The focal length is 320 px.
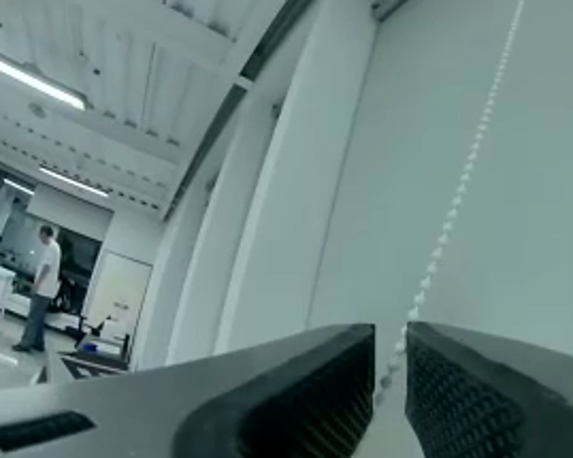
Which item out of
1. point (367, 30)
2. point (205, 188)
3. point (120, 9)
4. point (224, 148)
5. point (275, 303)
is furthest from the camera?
point (205, 188)

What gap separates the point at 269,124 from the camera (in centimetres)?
180.4

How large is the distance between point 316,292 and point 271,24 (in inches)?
55.91

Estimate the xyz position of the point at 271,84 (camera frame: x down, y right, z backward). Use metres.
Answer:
(-0.792, -0.111, -1.704)

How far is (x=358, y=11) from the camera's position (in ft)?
3.144

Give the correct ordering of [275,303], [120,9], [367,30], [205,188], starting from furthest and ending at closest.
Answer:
[205,188] > [120,9] > [367,30] > [275,303]

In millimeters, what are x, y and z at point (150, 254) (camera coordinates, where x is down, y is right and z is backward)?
(530, -2639, -6442)

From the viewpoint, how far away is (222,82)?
195.5 cm

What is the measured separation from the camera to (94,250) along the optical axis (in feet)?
20.840

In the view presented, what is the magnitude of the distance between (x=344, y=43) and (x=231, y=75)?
3.742 ft

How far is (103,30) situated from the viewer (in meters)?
2.022

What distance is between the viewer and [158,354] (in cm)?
304.1

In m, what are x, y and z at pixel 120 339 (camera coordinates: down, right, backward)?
(1.175, -1.762, -3.409)

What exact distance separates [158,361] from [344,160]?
293.0 cm

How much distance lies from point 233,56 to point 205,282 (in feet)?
3.962

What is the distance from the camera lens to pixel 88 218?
6.409 meters

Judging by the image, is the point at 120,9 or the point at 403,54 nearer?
the point at 403,54

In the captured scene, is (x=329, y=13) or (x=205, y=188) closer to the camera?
(x=329, y=13)

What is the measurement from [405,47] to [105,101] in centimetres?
314.0

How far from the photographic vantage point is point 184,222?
331.9cm

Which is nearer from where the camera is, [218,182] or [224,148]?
[218,182]

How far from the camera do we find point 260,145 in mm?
1762

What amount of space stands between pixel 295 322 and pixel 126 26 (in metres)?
1.906
